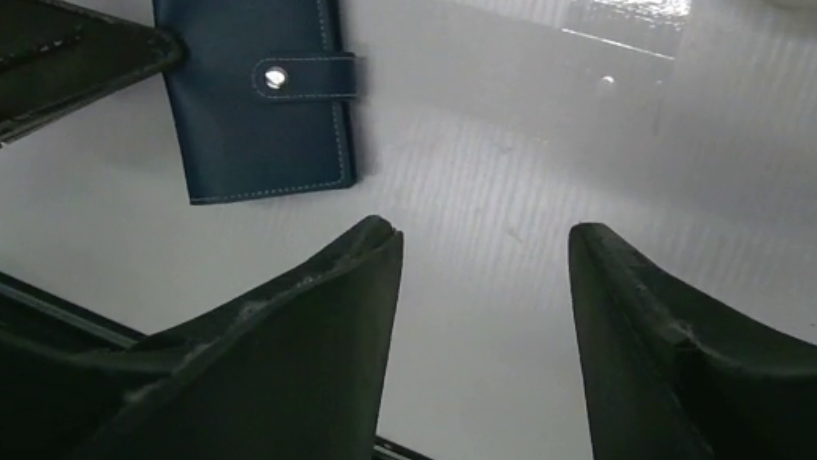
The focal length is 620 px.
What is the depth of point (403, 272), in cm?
29.5
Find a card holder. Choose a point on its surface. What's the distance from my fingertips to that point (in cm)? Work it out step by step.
Where the fingertips would meet: pixel (485, 239), depth: about 14.9 cm
Card holder: pixel (264, 89), depth: about 27.2 cm
Ahead = object depth - fingertip depth = 27.2 - 14.9 = 12.3 cm
Right of the fingertips: about -9.9 cm
Down from the fingertips: about -5.1 cm
Total distance = sqrt(ahead^2 + right^2 + down^2) = sqrt(12.3^2 + (-9.9)^2 + (-5.1)^2) = 16.6 cm
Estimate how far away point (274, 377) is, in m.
0.067
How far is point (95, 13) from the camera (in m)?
0.246
